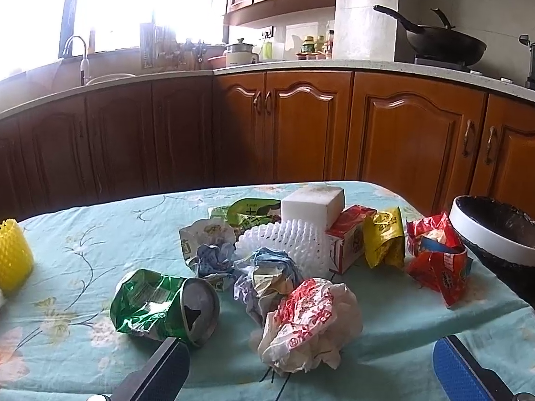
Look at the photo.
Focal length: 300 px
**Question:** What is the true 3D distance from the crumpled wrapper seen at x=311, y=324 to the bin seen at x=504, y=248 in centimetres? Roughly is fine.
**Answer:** 33 cm.

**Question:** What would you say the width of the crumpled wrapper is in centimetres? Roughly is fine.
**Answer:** 6 cm.

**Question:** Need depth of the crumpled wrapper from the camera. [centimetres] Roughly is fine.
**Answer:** 22 cm.

